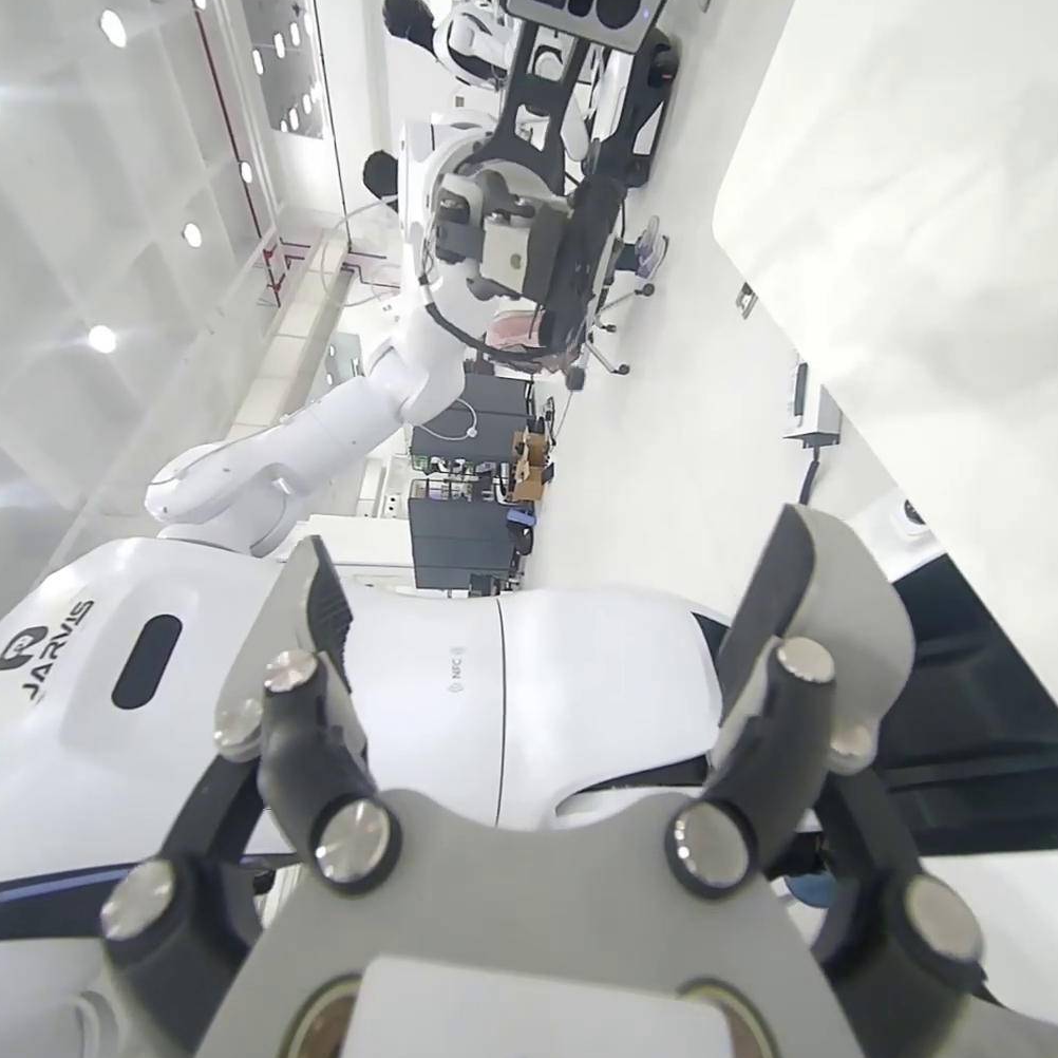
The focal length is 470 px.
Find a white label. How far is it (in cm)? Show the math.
Location: (431, 1032)
Opposite edges: (350, 1030), (728, 1030)
Span in pixels = 728 - 350 = 378 px
True span ≈ 3.6 cm
Distance = focal length * true span / span in pixels = 470 * 3.6 / 378 = 4.5 cm
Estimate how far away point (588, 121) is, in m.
2.521
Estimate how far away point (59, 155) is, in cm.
397.1
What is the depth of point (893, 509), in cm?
66.9
